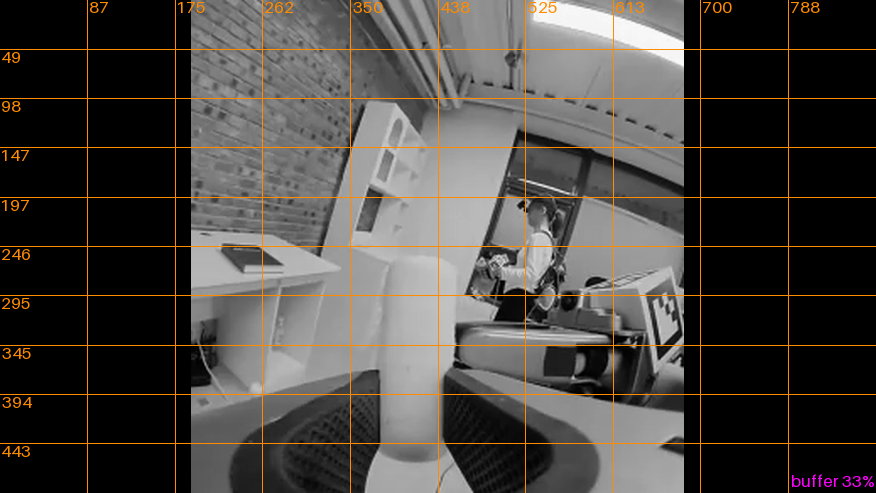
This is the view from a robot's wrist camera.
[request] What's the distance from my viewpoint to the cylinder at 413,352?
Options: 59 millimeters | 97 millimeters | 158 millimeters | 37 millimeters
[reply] 97 millimeters
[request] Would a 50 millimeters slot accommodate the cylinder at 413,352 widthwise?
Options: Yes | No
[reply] Yes
